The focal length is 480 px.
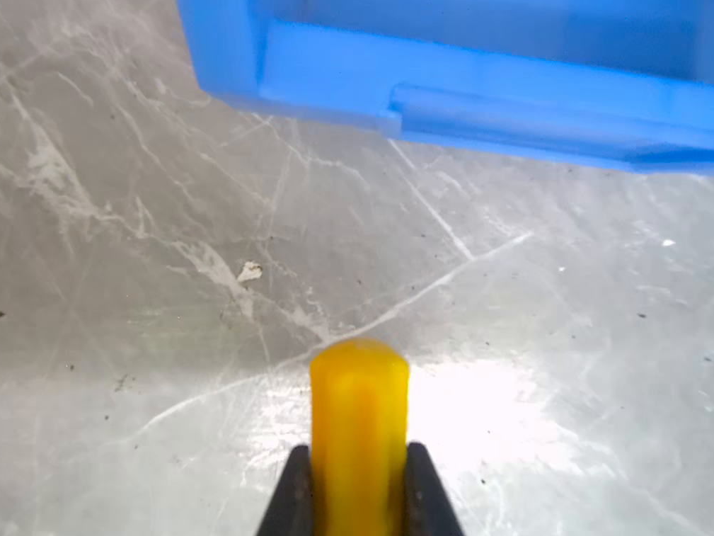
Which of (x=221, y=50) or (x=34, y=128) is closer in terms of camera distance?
(x=221, y=50)

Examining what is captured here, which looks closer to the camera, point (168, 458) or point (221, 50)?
point (221, 50)

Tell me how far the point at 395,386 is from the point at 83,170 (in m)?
0.122

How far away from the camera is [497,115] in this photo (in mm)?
96

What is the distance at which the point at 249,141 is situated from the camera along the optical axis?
0.147 meters

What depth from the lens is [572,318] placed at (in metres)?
0.158

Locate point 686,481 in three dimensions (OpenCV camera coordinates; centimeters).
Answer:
(11.0, 6.5, 16.8)

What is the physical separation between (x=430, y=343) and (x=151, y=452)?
9.6 centimetres

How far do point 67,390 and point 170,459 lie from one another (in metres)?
0.039

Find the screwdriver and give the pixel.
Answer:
(359,401)

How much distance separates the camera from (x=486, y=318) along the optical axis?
0.518ft

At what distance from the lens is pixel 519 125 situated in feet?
0.334

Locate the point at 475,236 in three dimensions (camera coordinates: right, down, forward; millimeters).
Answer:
(38, -10, 153)

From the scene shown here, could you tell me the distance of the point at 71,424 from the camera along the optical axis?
0.160 metres

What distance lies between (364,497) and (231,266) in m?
0.091

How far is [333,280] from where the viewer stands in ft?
0.508

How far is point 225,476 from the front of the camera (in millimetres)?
164

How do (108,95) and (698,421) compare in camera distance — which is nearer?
(108,95)
